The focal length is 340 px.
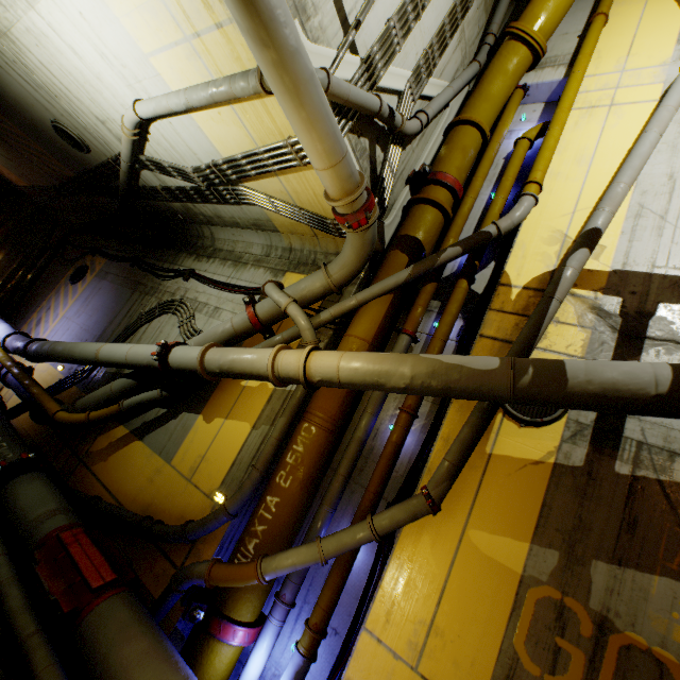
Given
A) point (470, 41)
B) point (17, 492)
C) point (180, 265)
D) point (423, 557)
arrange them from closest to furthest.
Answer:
point (423, 557) → point (17, 492) → point (470, 41) → point (180, 265)

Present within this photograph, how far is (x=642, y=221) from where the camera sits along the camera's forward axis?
4.87 meters

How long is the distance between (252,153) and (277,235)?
2420mm

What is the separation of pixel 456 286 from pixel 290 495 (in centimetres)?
418

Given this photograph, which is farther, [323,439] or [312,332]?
[312,332]

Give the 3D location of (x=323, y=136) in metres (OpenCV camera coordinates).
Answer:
(-0.19, -2.39, 3.99)

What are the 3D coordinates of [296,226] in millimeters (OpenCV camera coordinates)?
(-892, -2345, 7047)

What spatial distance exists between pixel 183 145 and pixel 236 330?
3.59 m

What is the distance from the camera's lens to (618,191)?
4660mm

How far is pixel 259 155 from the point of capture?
5.39 m

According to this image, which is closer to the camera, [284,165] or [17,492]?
[284,165]

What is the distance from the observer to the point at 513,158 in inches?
253

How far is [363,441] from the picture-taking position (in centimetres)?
514

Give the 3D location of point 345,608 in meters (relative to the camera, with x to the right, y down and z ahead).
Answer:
(0.08, 3.58, 4.54)

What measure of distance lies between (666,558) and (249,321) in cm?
617

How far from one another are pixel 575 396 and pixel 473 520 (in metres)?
1.92

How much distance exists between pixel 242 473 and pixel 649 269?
6.63 meters

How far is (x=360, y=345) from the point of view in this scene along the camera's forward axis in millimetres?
5562

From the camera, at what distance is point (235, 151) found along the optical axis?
578 cm

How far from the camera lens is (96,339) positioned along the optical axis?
9.52 meters

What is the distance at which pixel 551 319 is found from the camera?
173 inches

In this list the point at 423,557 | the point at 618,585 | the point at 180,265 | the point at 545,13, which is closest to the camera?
the point at 618,585

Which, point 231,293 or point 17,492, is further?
point 231,293
